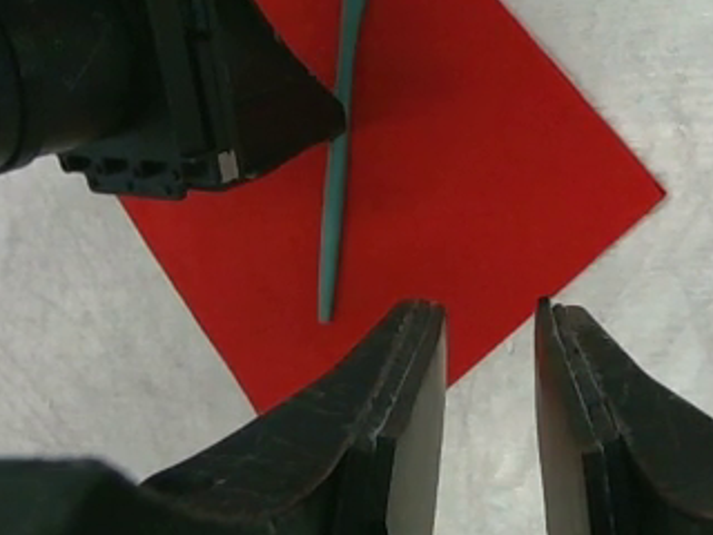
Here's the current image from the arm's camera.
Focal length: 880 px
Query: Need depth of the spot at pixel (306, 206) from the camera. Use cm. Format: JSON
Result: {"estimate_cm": 38.3}
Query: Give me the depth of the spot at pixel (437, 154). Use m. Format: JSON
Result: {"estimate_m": 0.349}
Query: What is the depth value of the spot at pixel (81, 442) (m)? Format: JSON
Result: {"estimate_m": 0.464}
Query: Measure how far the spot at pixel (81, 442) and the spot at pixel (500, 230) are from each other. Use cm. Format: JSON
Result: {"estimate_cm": 24.9}
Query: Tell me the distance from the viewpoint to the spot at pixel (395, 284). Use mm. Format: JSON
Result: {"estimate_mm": 363}
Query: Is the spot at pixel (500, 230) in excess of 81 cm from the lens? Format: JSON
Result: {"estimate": false}
